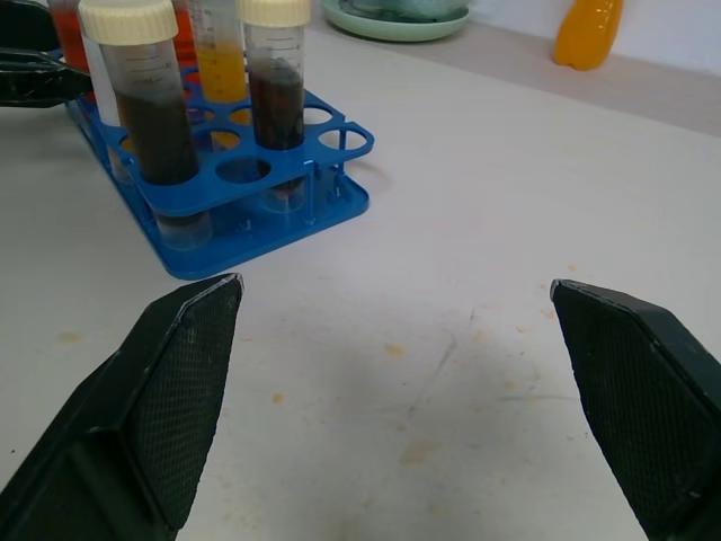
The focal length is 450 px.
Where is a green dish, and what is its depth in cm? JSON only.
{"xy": [386, 30], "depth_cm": 51.7}
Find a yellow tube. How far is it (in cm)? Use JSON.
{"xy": [587, 33], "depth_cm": 49.6}
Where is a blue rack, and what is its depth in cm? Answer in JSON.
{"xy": [251, 228], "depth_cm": 25.3}
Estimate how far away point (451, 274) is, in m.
0.244
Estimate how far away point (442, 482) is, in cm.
16.4
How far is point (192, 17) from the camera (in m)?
0.243
